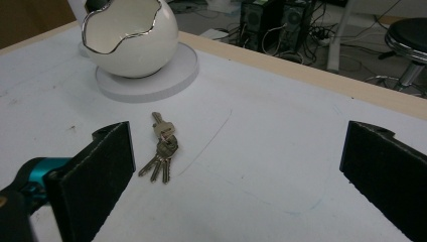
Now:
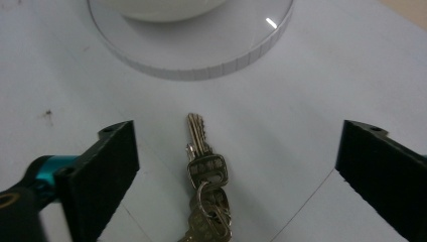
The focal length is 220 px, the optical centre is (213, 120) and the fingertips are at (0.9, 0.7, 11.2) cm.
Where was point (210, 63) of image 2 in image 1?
[161, 89]
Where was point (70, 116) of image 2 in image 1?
[86, 126]
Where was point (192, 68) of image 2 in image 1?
[152, 92]
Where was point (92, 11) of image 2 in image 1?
[97, 78]
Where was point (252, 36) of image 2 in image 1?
[180, 77]
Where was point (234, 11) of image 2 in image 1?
[170, 69]
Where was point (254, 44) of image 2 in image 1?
[181, 79]
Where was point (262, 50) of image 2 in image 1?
[186, 84]
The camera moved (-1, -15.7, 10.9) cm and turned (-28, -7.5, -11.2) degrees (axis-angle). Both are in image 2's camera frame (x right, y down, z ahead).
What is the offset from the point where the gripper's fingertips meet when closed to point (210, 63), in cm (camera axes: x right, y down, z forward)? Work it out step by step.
In image 1: (161, 89)
Lens distortion: small
With the camera's turn undone = (161, 89) rotated by (28, 7.5, 11.2) degrees = (203, -47)
Parallax in y = -47 - 63 = -110 px
Pixels from centre = -47 - 120 = -167 px
Depth = (focal length * move down - pixels from centre * move ahead) / parallax = (220 * (-15.7) - (-167) * 10.9) / (-110) = (-3454 - (-1820.3)) / (-110) = -1633.7 / (-110) = 14.9 cm
Right of the camera = (x - centre x) * depth / focal length = (210 - 213) * 14.9 / 220 = -0.2 cm
Down from the camera = (y - centre y) * depth / focal length = (63 - 120) * 14.9 / 220 = -3.9 cm
Offset = (right, down, depth) - fingertips = (-0.2, -3.9, 14.9) - (0.9, 0.7, 11.2) = (-1.1, -4.6, 3.7) cm
Between the fingers? no
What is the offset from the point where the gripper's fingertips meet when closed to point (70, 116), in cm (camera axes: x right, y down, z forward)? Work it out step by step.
In image 1: (86, 126)
Lens distortion: small
With the camera's turn undone = (86, 126) rotated by (28, 7.5, 11.2) degrees = (120, -11)
Parallax in y = -11 - 116 = -127 px
Pixels from centre = -11 - 120 = -131 px
Depth = (focal length * move down - pixels from centre * move ahead) / parallax = (220 * (-15.7) - (-131) * 10.9) / (-127) = (-3454 - (-1427.9)) / (-127) = -2026.1 / (-127) = 16.0 cm
Right of the camera = (x - centre x) * depth / focal length = (70 - 213) * 16.0 / 220 = -10.4 cm
Down from the camera = (y - centre y) * depth / focal length = (116 - 120) * 16.0 / 220 = -0.3 cm
Offset = (right, down, depth) - fingertips = (-10.4, -0.3, 16.0) - (0.9, 0.7, 11.2) = (-11.3, -1.0, 4.8) cm
Between the fingers? no
